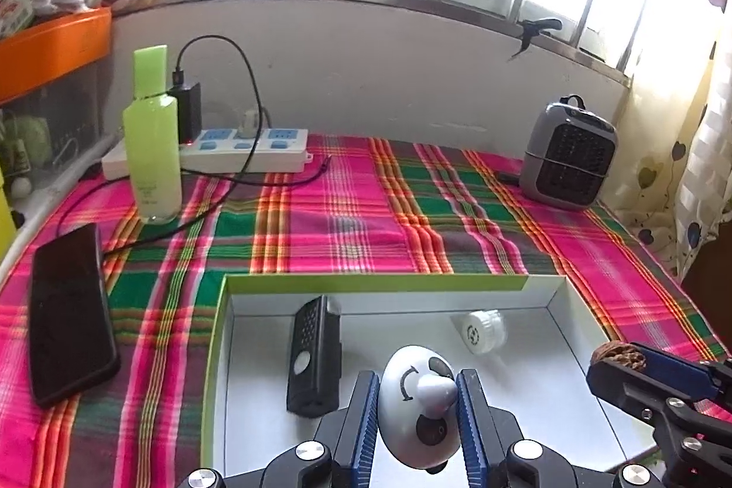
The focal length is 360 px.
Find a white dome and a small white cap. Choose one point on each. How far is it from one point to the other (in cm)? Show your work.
White dome: at (414, 407), depth ≈ 10.9 cm
Small white cap: at (479, 332), depth ≈ 22.1 cm
Offset in the image plane ≈ 4.1 cm
Depth offset = 22.1 - 10.9 = 11.2 cm
Total distance = sqrt(offset in the image plane^2 + depth offset^2) = sqrt(4.1^2 + 11.2^2) = 11.9 cm
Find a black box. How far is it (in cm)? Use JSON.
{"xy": [314, 357], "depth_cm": 17.3}
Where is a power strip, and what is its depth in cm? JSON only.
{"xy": [241, 149], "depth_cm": 33.0}
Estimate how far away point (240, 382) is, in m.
0.18
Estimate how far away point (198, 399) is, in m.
0.17
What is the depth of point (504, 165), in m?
0.51
